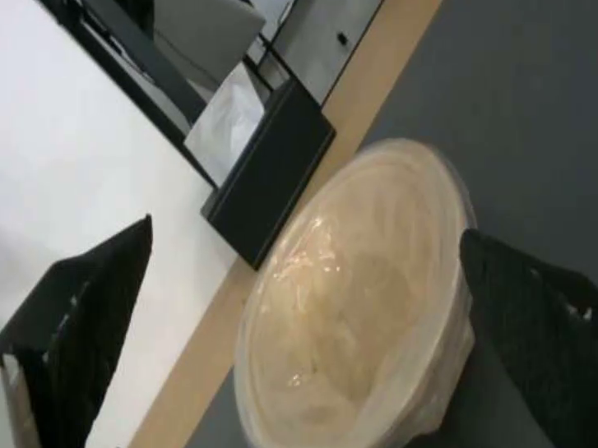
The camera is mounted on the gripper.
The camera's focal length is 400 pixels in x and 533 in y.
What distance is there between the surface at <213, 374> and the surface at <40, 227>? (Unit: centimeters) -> About 35.2 cm apart.
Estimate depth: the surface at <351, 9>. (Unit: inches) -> 119.3 in, roughly.
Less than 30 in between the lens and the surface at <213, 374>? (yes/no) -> yes
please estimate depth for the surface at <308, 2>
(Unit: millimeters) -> That's 2910 mm.
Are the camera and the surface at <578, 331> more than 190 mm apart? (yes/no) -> no
